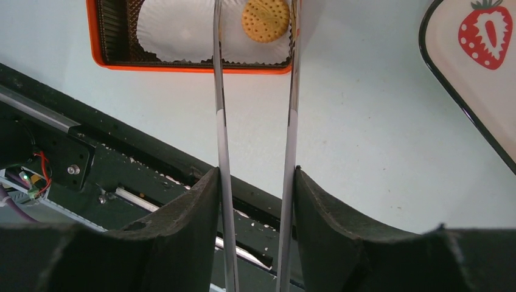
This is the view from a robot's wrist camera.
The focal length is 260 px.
- Is it true that the part of the orange box at (118, 54) is anywhere but the right half of the image?
- yes
- Is the pixel column number of the orange box at (118, 54) higher than that of the image's centre column?
- no
